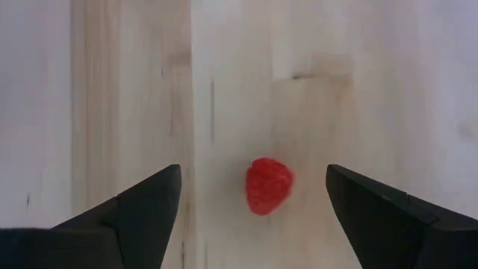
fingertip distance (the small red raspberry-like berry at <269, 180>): 0.3 in.
